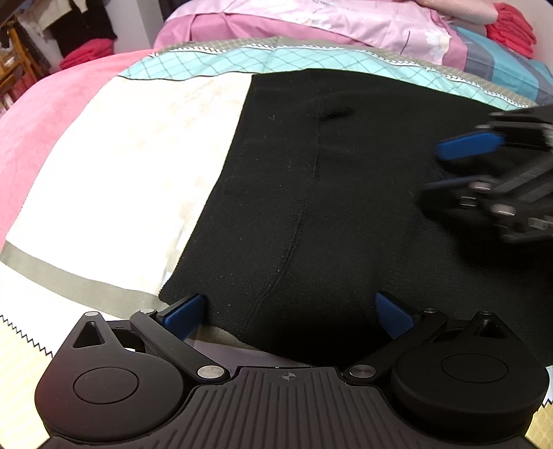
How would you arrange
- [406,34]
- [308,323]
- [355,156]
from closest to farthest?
1. [308,323]
2. [355,156]
3. [406,34]

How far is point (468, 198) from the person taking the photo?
11.3 cm

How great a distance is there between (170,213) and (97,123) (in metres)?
0.19

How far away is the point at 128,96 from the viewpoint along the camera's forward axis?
26.2cm

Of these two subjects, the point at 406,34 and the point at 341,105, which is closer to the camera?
the point at 341,105

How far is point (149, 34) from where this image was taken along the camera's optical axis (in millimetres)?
1169

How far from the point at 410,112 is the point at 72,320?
1.220 ft

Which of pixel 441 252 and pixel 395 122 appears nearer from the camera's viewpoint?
pixel 441 252

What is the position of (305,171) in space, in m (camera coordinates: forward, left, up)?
(0.200, -0.015, 0.049)

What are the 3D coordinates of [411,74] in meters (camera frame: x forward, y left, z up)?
(0.290, -0.182, 0.234)

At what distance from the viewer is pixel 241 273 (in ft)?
0.51

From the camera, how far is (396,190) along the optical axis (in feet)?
0.62

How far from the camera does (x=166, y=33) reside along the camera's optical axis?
0.65 meters

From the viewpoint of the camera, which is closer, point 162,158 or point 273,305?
point 273,305

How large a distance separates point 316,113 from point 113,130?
232mm

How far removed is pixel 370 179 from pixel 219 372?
0.18 meters

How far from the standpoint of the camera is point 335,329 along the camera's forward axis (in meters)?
0.14

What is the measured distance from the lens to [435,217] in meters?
0.17

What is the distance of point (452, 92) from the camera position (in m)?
0.27

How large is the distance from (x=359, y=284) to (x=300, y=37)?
0.81 meters

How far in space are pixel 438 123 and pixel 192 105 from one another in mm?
277

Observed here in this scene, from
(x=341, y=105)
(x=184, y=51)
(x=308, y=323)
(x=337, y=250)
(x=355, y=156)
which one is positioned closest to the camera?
(x=308, y=323)

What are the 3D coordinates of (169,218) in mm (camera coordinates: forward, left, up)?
(188, 91, 12)
